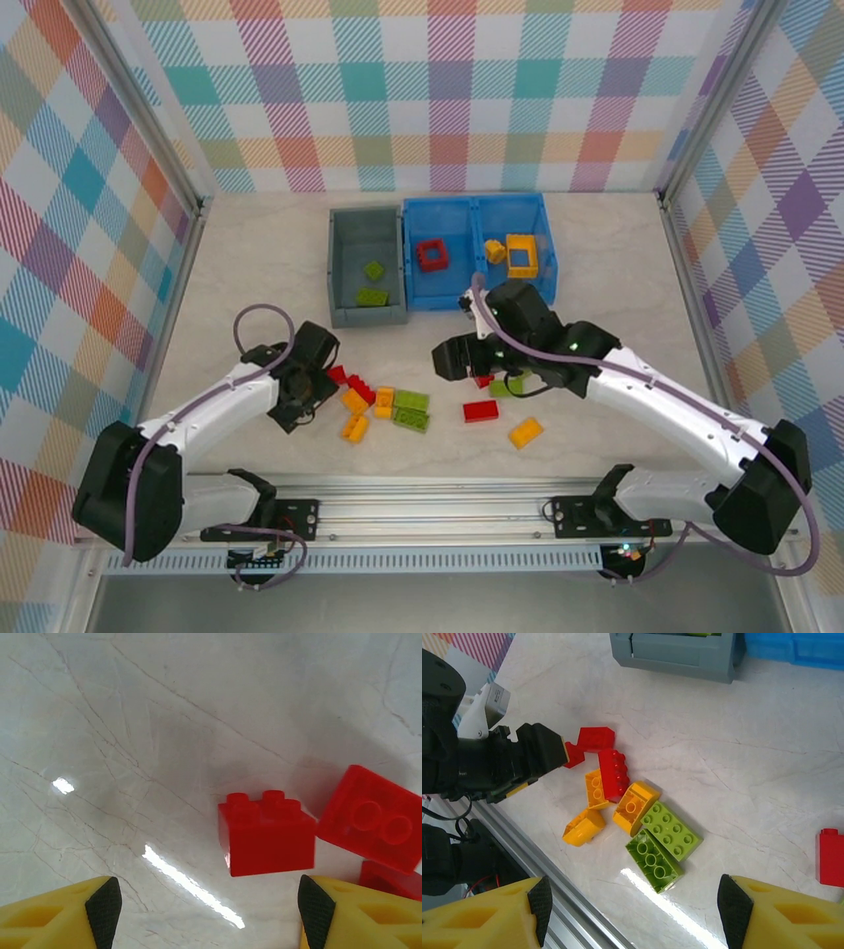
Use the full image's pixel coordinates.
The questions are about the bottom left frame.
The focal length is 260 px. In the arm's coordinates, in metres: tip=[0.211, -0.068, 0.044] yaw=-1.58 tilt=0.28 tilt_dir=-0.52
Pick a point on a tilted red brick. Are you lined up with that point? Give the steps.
Tilted red brick: at (372, 817)
Where the gripper would land: (199, 853)
Offset right in the image ≈ 0.067 m
Offset up in the image ≈ 0.022 m
Image right, in the arm's axes = (cos(yaw), sin(yaw)) = (cos(-1.58), sin(-1.58)) = (-0.009, -1.000)
Image up, in the arm's axes = (-sin(yaw), cos(yaw)) = (1.000, -0.009)
Move = offset right × image right + offset up × image up = 0.067 × (-0.009, -1.000) + 0.022 × (1.000, -0.009) = (0.021, -0.067) m
Goal = tip + move = (0.211, -0.068) + (0.021, -0.067) = (0.232, -0.135) m
Distance to move = √(0.021² + (-0.067)²) = 0.070 m
Lined up (within 0.02 m)? 0.070 ≥ 0.02, so no
